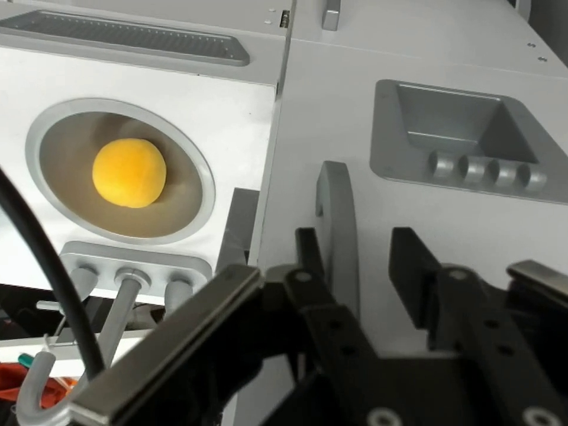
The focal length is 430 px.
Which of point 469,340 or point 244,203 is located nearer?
point 469,340

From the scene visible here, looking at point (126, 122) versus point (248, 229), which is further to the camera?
point (126, 122)

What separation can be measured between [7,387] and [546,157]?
1410 mm

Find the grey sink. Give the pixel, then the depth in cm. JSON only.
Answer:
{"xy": [178, 204], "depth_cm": 40.6}

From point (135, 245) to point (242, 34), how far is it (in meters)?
0.229

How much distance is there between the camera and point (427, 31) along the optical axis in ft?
1.402

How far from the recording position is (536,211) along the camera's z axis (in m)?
0.244

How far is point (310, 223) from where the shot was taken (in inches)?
8.63

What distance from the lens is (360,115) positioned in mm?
300

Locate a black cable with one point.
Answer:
(5, 196)

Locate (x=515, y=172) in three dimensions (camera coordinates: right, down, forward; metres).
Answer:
(0.138, -0.024, 0.259)

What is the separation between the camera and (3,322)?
56.29 inches

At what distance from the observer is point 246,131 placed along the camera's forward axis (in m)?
0.340

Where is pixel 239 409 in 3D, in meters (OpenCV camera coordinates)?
(-0.015, 0.068, 0.150)

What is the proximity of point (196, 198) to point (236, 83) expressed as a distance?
12.5 cm

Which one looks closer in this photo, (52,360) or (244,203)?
(244,203)

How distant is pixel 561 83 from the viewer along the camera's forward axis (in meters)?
0.373

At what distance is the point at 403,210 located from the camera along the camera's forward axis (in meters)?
0.231

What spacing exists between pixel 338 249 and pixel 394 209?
0.207 feet
